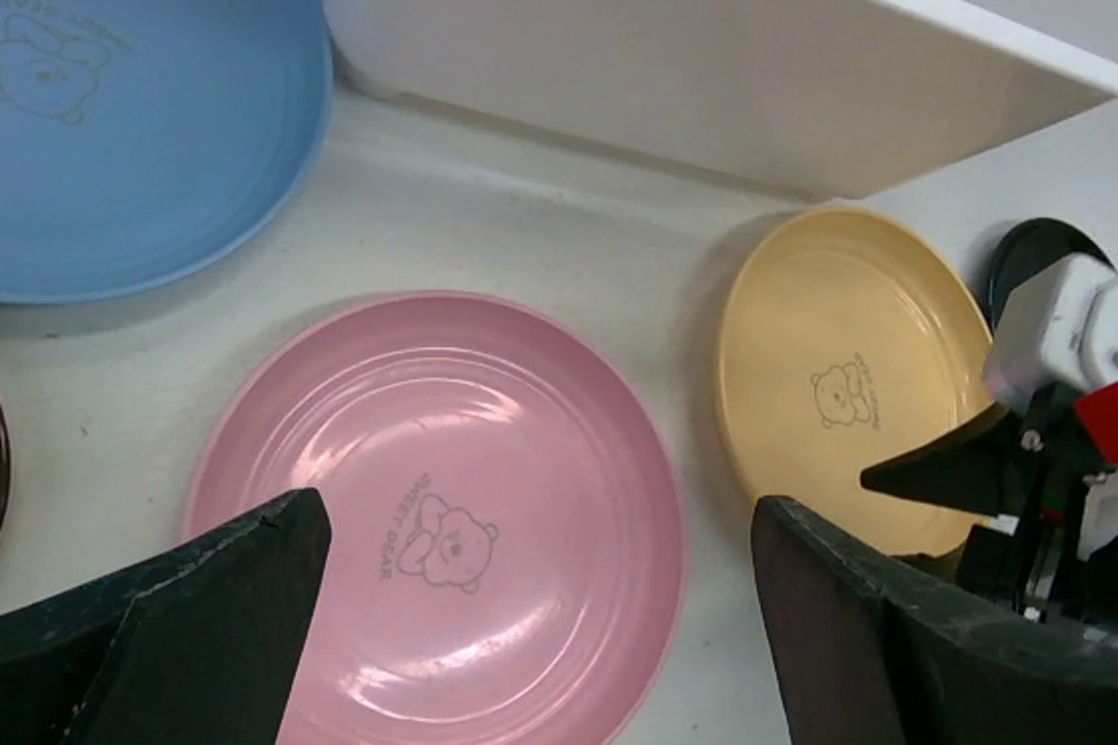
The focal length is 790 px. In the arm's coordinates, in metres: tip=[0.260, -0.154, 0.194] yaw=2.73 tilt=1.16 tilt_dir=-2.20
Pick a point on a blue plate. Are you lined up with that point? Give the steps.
Blue plate: at (136, 80)
Spot straight below the gripper: (351, 557)
Offset right in the image ≈ -0.095 m
Offset up in the image ≈ 0.175 m
Image right, in the arm's axes = (cos(yaw), sin(yaw)) = (cos(2.73), sin(2.73)) = (-0.916, 0.400)
Image up, in the arm's axes = (-sin(yaw), cos(yaw)) = (-0.400, -0.916)
Move = offset right × image right + offset up × image up = -0.095 × (-0.916, 0.400) + 0.175 × (-0.400, -0.916) = (0.017, -0.198) m
New position = tip + move = (0.260, -0.154) + (0.017, -0.198) = (0.277, -0.352) m
Length of the move = √(0.017² + (-0.198)²) = 0.199 m
Lined up (within 0.02 m)? 0.199 ≥ 0.02, so no
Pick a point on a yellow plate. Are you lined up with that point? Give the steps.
Yellow plate: at (855, 340)
Spot straight below the gripper: (351, 557)
Offset right in the image ≈ 0.265 m
Offset up in the image ≈ 0.126 m
Image right, in the arm's axes = (cos(yaw), sin(yaw)) = (cos(2.73), sin(2.73)) = (-0.916, 0.400)
Image up, in the arm's axes = (-sin(yaw), cos(yaw)) = (-0.400, -0.916)
Move = offset right × image right + offset up × image up = 0.265 × (-0.916, 0.400) + 0.126 × (-0.400, -0.916) = (-0.293, -0.009) m
New position = tip + move = (0.260, -0.154) + (-0.293, -0.009) = (-0.033, -0.163) m
Length of the move = √((-0.293)² + (-0.009)²) = 0.293 m
Lined up (within 0.02 m)? 0.293 ≥ 0.02, so no
